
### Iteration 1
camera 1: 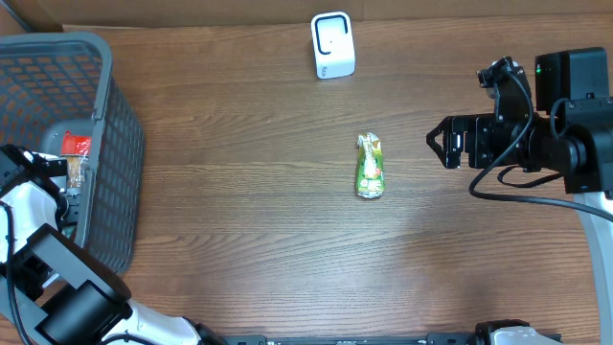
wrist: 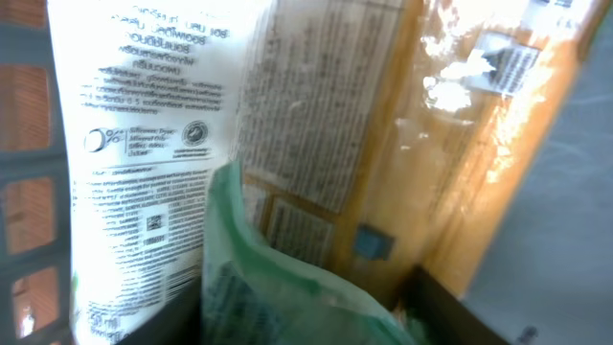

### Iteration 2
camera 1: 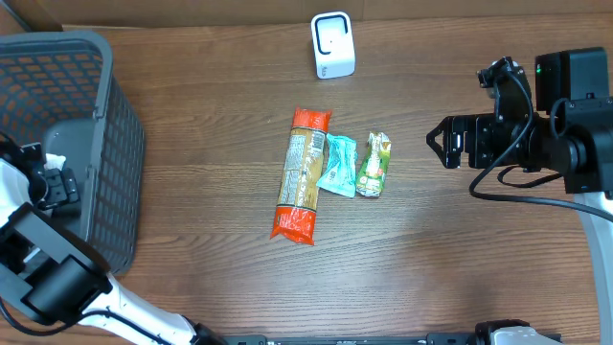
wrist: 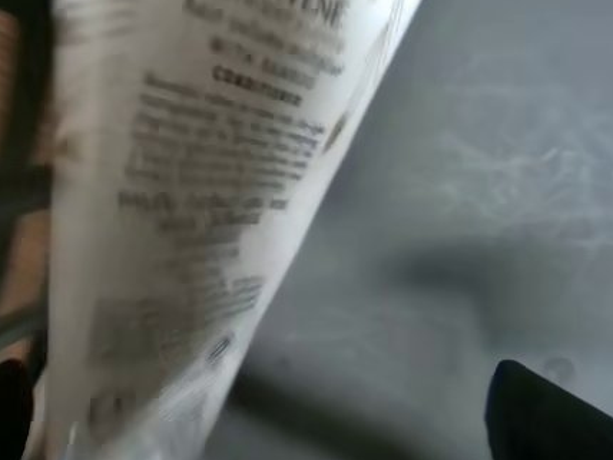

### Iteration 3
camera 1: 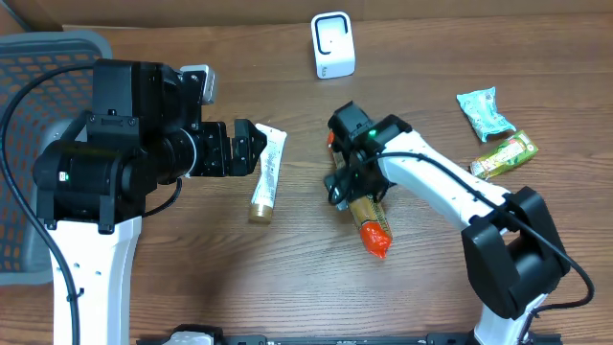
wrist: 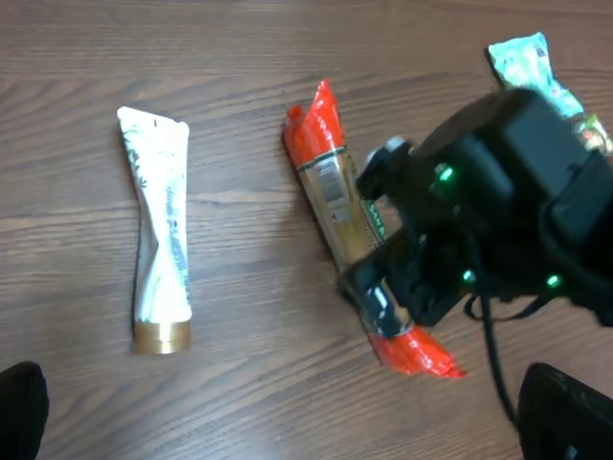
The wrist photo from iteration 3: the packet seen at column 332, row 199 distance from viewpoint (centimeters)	44
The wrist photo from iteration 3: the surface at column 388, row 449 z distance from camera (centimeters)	47
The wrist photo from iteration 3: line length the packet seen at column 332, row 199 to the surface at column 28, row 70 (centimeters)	31
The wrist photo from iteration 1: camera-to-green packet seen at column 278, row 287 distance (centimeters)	6
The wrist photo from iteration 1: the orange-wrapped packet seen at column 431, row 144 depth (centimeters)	7
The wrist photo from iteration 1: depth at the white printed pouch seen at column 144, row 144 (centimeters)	8
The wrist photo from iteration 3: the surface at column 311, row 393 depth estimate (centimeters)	45
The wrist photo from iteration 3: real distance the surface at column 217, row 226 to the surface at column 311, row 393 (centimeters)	19
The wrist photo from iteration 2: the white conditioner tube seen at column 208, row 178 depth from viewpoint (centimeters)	7
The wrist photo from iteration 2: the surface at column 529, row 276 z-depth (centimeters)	11
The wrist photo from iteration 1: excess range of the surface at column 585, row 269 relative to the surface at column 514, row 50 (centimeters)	3
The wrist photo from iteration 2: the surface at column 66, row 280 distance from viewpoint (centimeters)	6
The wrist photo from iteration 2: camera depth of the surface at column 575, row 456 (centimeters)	7
